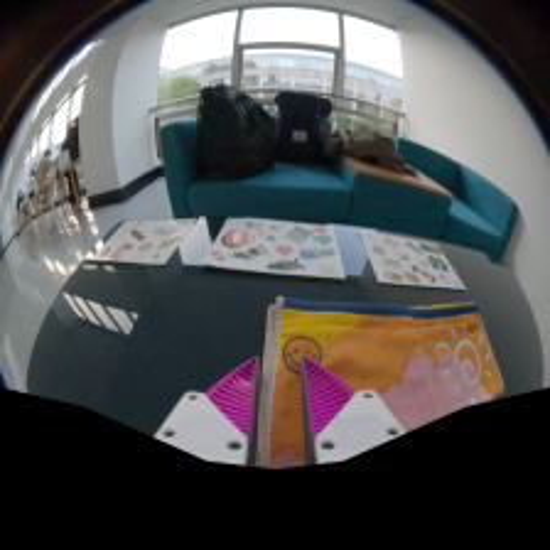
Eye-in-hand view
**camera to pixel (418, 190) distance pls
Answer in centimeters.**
61.2 centimeters

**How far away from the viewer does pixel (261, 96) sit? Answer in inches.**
76.3 inches

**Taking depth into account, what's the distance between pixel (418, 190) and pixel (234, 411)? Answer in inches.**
33.3 inches

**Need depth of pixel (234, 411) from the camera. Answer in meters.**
0.085 meters

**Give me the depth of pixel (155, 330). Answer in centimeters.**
22.1 centimeters

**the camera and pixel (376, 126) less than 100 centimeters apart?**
no

